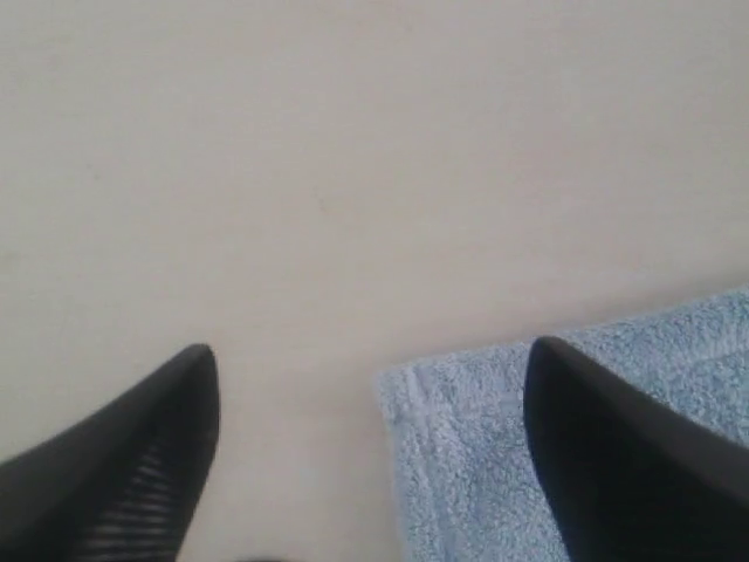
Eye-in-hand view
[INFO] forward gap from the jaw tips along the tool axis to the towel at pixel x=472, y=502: 8 centimeters
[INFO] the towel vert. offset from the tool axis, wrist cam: 10 centimeters down
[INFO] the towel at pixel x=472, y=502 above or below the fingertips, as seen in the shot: below
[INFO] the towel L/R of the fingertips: right
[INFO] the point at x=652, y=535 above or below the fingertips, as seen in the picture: below
